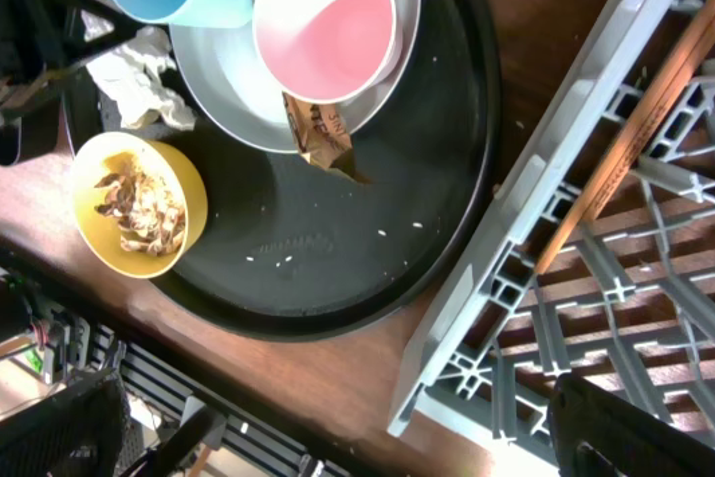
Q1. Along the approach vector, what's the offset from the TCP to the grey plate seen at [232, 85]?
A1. The grey plate: 29 cm.

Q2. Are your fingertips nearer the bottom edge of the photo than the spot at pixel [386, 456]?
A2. No.

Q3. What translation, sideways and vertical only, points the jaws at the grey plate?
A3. Slide 8 cm left and 4 cm up.

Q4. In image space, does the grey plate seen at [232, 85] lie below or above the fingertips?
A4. In the frame, the grey plate seen at [232, 85] is above the fingertips.

